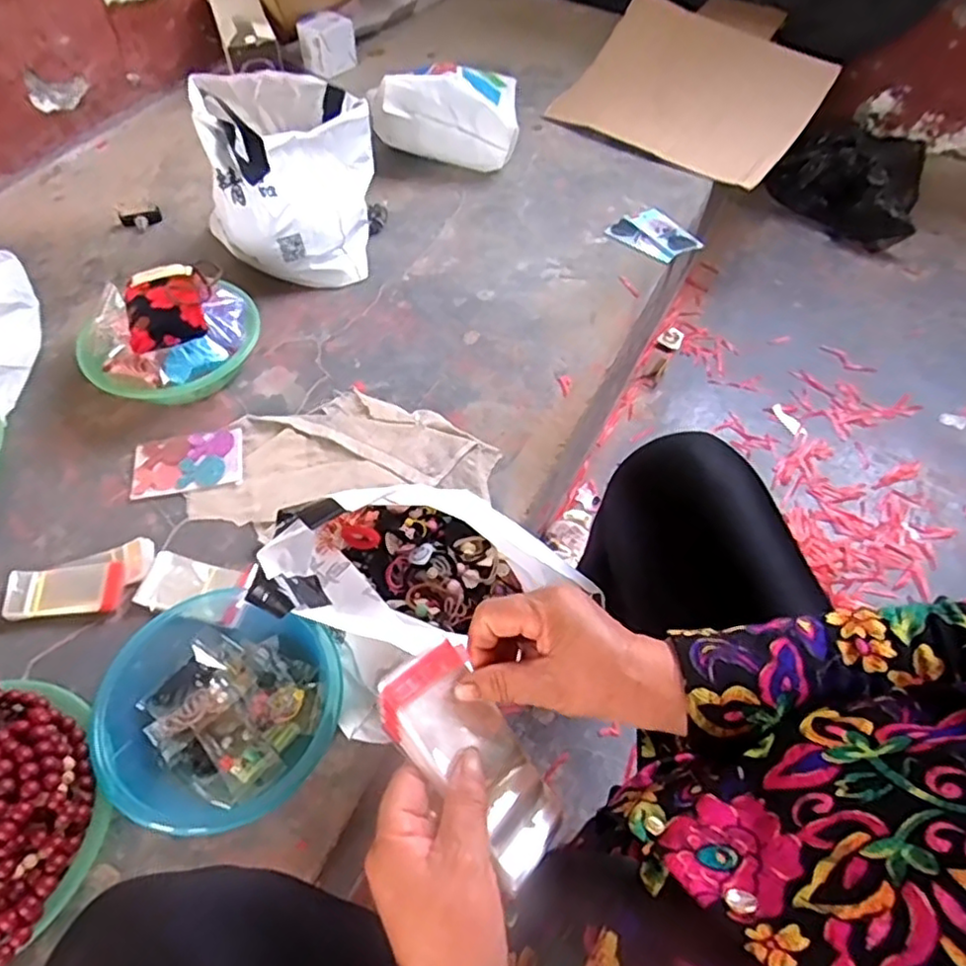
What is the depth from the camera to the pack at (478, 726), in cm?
36.1
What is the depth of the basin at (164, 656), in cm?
64.7
